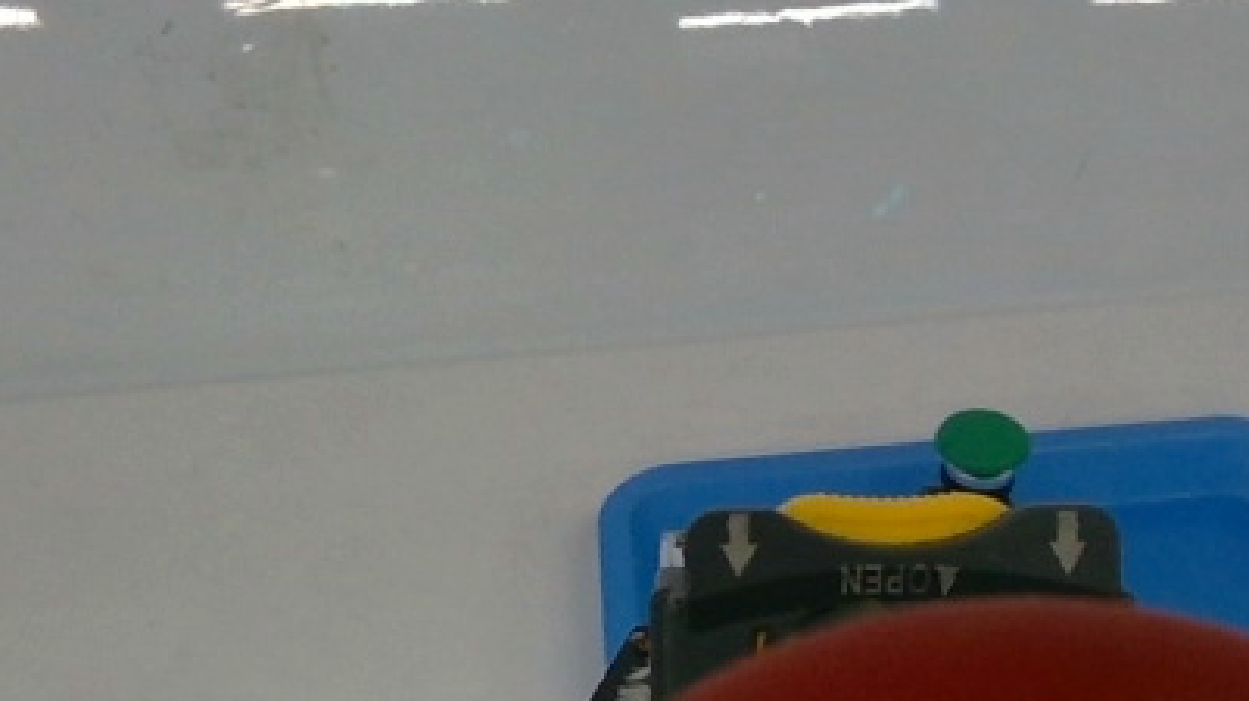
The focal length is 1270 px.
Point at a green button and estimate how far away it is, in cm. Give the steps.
Location: (982, 443)
Edges: (935, 443), (1029, 443)
Span in pixels = 1029 - 935 = 94 px
Real span ≈ 3.8 cm
Depth = focal length × real span / span in pixels = 1270 × 3.8 / 94 = 51.3 cm
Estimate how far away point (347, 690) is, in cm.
50.7
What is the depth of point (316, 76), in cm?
64.8
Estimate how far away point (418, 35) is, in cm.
64.7
